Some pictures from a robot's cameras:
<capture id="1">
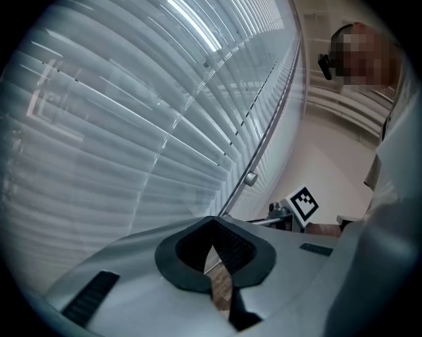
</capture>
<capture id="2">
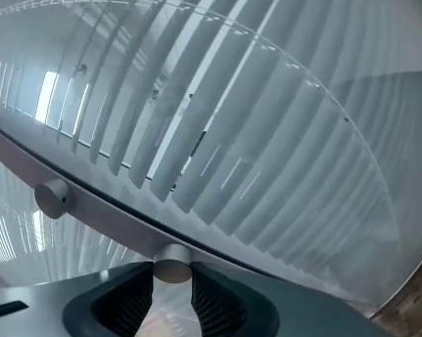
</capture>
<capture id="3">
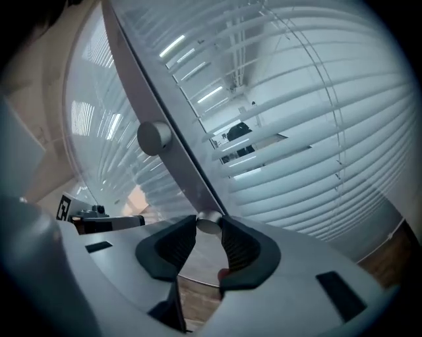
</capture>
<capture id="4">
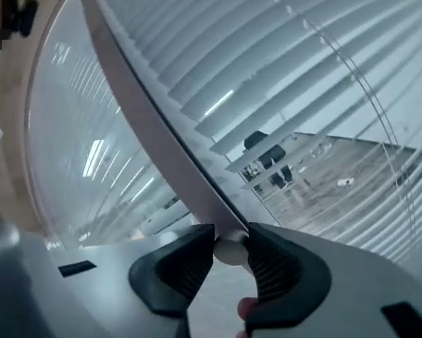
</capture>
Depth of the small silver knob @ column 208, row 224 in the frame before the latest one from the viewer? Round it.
Approx. 10 cm

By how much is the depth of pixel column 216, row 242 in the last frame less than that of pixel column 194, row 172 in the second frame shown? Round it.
2 cm

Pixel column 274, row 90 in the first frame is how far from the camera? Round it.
Approx. 20 cm

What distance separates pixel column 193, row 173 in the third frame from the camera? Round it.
Approx. 10 cm

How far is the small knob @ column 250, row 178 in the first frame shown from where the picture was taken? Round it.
Approx. 20 cm

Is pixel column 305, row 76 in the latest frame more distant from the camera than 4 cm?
Yes

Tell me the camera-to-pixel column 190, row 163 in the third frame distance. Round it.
Approx. 10 cm

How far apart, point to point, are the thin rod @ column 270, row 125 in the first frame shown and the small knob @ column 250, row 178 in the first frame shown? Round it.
Approx. 13 cm

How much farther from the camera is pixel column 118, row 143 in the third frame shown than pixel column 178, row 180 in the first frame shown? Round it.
3 cm

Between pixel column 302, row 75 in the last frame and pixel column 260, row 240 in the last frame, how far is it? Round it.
Approx. 14 cm

